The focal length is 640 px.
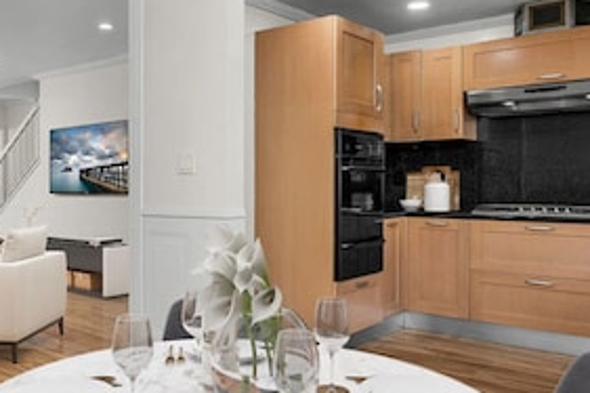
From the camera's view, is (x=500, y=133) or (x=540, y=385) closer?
(x=540, y=385)

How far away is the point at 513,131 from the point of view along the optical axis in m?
5.13

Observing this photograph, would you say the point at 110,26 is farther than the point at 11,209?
No

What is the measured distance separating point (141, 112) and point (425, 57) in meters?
2.44

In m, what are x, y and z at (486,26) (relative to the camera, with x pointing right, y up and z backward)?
(1.45, 1.34, -5.14)

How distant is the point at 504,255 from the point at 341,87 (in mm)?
1644

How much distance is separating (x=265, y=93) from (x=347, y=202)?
2.93 ft

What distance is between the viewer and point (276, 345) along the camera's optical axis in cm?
115

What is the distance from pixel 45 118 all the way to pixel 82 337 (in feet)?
12.3

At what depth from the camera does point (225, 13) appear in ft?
10.5

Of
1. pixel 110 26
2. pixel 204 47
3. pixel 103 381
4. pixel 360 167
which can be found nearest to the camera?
pixel 103 381

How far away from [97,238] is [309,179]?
12.1 feet

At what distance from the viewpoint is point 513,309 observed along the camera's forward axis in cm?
457

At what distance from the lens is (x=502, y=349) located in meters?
4.56

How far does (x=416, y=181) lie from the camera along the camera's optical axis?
5359 millimetres

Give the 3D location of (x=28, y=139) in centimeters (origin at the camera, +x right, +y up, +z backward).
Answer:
(-360, 76, -813)

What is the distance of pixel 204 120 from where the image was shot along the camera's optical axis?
330 centimetres

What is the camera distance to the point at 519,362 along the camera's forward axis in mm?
4271

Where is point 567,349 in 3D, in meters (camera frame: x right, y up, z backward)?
(1.72, -0.97, -4.48)

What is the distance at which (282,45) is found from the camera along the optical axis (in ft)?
13.5

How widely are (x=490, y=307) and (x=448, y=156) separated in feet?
4.26

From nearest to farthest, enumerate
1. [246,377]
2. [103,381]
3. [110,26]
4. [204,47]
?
1. [246,377]
2. [103,381]
3. [204,47]
4. [110,26]

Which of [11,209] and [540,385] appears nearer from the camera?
[540,385]
